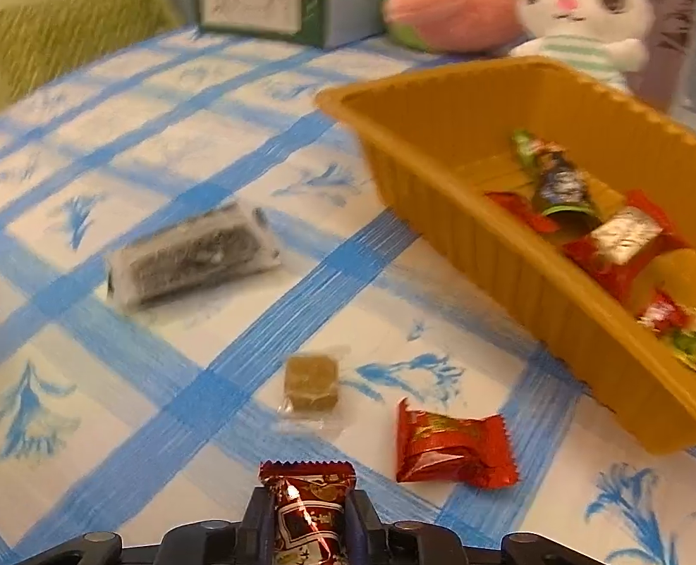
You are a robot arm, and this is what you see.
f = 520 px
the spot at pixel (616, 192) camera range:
34 centimeters
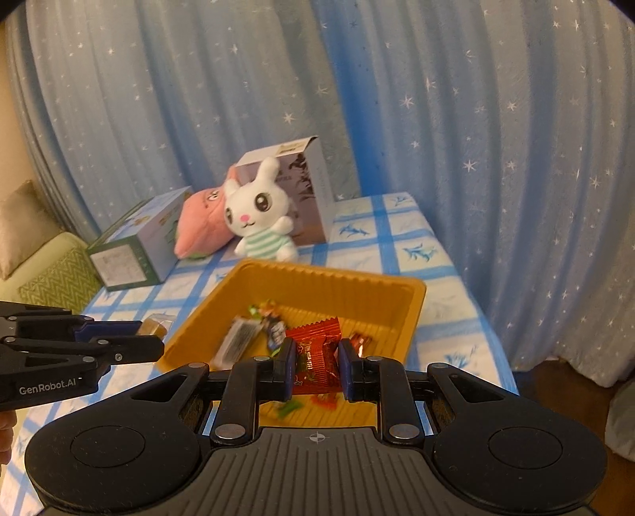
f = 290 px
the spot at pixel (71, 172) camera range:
99 centimeters
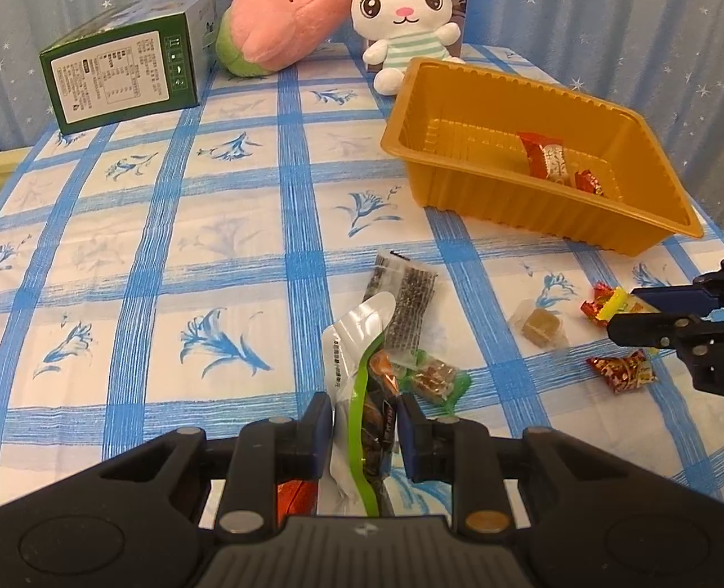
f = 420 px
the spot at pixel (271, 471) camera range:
8 centimeters
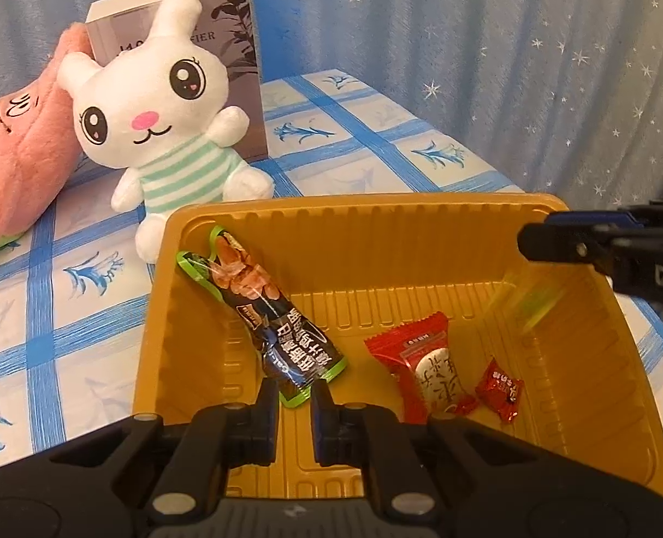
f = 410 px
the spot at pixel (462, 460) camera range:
7 centimeters
